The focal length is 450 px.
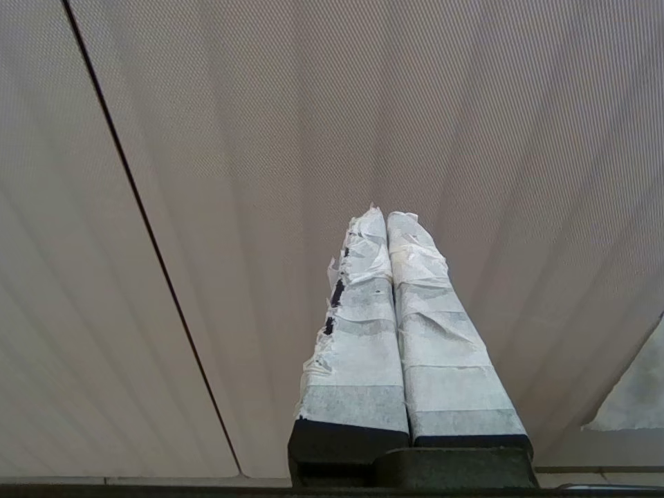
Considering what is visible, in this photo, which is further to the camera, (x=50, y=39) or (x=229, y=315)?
(x=229, y=315)

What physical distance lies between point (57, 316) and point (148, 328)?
8.7 cm

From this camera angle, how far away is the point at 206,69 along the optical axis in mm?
286

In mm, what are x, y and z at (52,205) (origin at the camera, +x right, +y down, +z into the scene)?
(-219, -34, 359)

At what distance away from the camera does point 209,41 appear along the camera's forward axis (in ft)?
0.896

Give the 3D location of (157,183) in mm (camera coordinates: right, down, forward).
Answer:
(-132, -49, 346)

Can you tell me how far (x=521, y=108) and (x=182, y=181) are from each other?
0.823 ft

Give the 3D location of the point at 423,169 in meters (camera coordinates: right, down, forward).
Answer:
(0.069, -0.059, 0.332)

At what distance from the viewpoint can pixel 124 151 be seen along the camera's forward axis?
0.327 metres

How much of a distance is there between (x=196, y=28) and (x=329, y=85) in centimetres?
8.5

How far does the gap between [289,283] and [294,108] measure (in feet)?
0.571

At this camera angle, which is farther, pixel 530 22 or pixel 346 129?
pixel 346 129

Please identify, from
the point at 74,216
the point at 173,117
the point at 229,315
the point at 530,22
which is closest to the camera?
the point at 530,22

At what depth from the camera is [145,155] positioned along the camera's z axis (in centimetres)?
32.9

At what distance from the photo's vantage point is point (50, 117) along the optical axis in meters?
0.308

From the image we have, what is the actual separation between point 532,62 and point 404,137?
0.307 feet

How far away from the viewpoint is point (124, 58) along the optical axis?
281 millimetres

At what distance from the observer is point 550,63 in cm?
28.3

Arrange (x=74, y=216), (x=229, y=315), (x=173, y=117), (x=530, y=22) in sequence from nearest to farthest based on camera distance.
(x=530, y=22) < (x=173, y=117) < (x=74, y=216) < (x=229, y=315)

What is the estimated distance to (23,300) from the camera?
440 millimetres

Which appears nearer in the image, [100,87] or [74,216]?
[100,87]

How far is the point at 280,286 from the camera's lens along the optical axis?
0.427 meters

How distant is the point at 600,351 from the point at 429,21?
1.360ft
